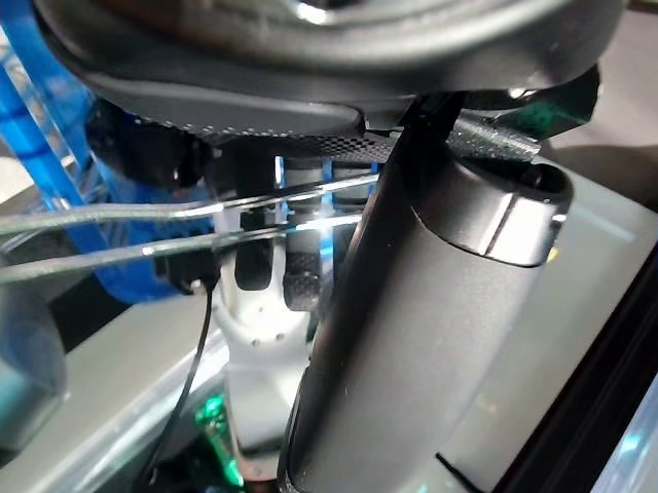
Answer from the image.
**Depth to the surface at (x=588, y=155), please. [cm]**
99.9

